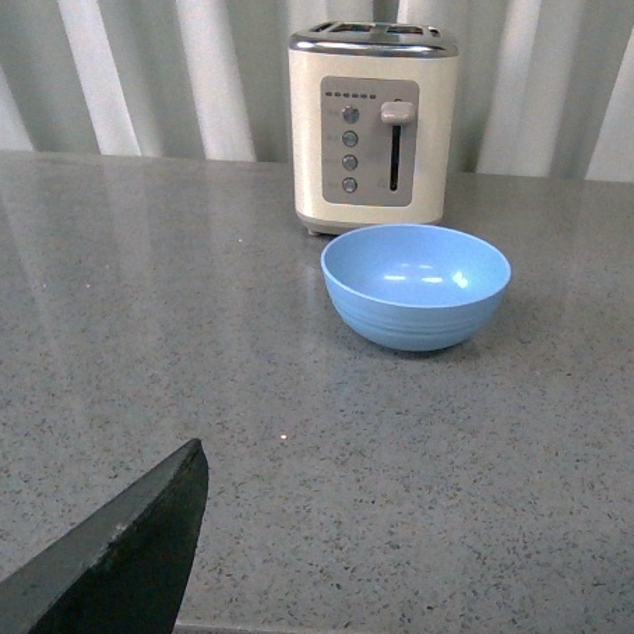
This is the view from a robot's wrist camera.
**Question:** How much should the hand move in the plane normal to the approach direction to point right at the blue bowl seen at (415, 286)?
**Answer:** Right 1.9 centimeters, down 11.6 centimeters.

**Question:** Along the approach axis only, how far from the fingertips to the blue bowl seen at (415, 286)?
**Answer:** 33.4 centimeters.

